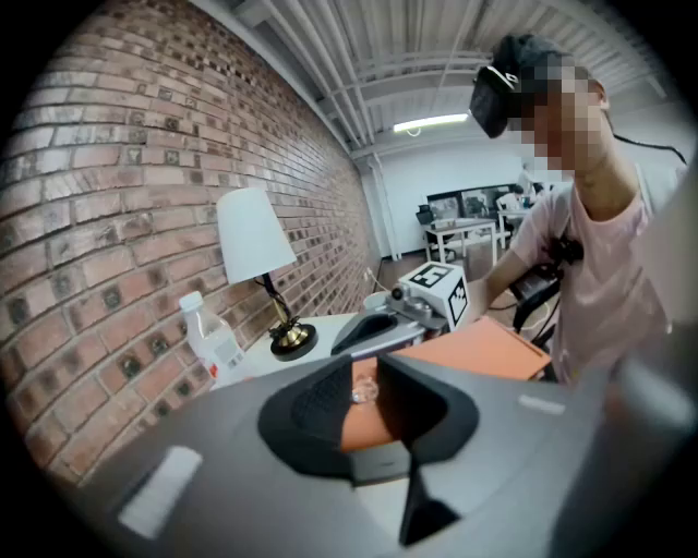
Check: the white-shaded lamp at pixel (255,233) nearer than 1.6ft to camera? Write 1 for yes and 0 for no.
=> 1
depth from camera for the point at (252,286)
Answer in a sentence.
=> From where the picture was taken, the point at (252,286) is about 1.5ft away.
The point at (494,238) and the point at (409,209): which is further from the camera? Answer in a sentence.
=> Comparing the point at (409,209) and the point at (494,238), the more distant object is the point at (409,209).
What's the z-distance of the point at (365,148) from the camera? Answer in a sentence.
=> Relative to the camera, the point at (365,148) sits at a depth of 7.6ft.
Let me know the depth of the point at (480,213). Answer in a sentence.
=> The camera's distance to the point at (480,213) comes out to 8.5ft.
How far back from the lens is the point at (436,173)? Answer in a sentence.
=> From the look of it, the point at (436,173) is 8.3ft from the camera.
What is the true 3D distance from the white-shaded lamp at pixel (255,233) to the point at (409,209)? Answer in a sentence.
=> From the white-shaded lamp at pixel (255,233) to the point at (409,209) it is 10.0ft.
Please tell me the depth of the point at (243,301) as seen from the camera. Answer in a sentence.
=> The picture puts the point at (243,301) at a depth of 1.4ft.
